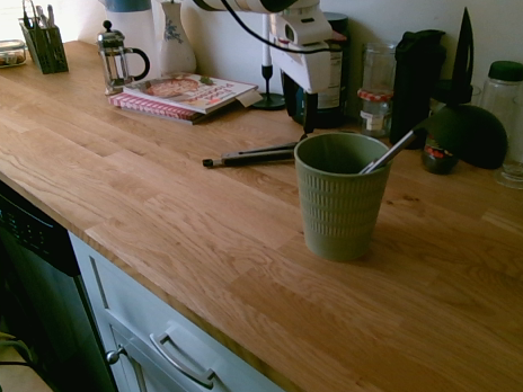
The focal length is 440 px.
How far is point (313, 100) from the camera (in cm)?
77.6
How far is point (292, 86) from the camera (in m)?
0.855
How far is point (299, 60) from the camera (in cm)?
73.4
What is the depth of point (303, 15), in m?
0.703
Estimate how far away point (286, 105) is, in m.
0.873
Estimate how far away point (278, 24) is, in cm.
71.2
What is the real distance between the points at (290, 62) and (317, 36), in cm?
9.6
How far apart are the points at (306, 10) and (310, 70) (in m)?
0.096
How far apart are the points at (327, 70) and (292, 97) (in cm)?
16.8
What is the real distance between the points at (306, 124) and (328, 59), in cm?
13.9
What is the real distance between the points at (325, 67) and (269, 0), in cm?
14.0
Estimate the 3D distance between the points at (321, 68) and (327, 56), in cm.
1.9
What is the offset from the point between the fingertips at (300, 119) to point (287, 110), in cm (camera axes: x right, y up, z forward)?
-2.4, 2.2, 2.5
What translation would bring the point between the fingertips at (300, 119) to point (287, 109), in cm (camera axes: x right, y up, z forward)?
-2.4, 2.4, 2.4
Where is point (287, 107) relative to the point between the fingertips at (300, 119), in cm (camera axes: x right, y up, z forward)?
-2.4, 2.8, 2.1
